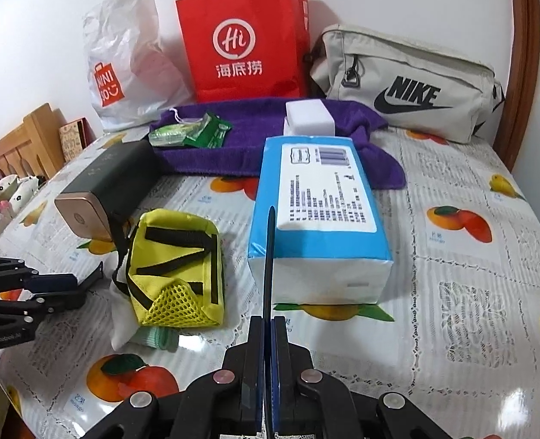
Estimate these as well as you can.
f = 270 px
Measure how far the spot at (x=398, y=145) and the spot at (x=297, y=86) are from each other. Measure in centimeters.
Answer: Estimated: 21.5cm.
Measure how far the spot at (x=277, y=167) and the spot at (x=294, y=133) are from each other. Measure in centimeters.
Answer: Estimated: 11.2cm.
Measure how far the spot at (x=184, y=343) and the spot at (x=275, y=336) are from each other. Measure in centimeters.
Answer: Estimated: 10.4cm.
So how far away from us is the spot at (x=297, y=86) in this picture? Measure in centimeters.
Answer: 45.6cm, roughly.
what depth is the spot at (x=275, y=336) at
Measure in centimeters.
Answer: Maybe 9.8cm.
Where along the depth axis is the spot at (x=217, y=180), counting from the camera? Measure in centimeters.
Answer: About 31.7cm from the camera.
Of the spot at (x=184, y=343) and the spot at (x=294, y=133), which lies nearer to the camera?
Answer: The spot at (x=184, y=343) is in front.
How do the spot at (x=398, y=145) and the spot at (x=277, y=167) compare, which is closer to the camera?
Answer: The spot at (x=277, y=167).
